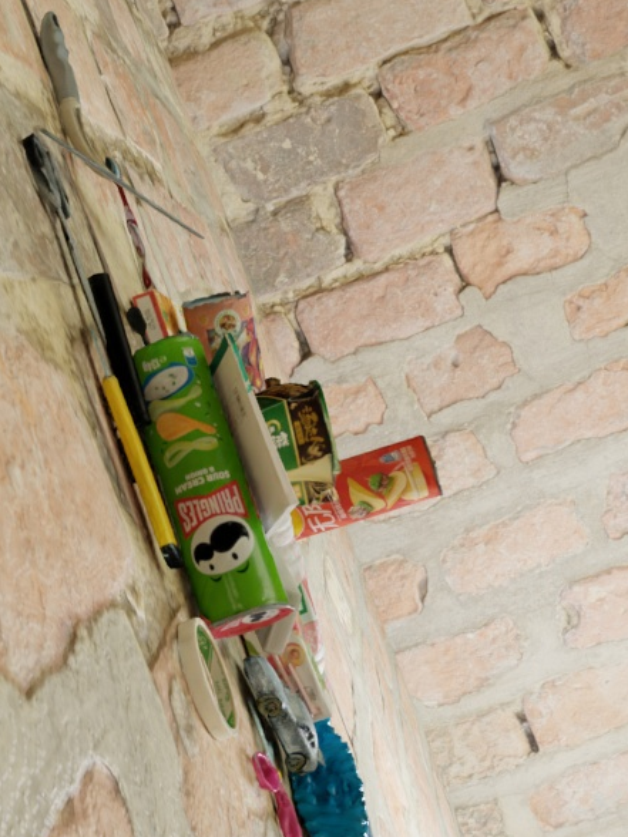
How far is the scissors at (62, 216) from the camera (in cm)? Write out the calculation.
Opposite edges: (32, 133), (104, 344)
Physical size across the view ~ 17.4 cm
Size in the image = sqrt((104 - 32)**2 + (344 - 133)**2) = 223 px
Focal length ~ 1310 px
Distance = focal length * physical size / size in the image = 1310 * 17.4 / 223 = 102.2 cm
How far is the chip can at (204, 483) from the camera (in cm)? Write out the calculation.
Opposite edges: (153, 341), (255, 631)
Physical size across the view ~ 24.1 cm
Size in the image = sqrt((255 - 153)**2 + (631 - 341)**2) = 307 px
Distance = focal length * physical size / size in the image = 1310 * 24.1 / 307 = 102.8 cm
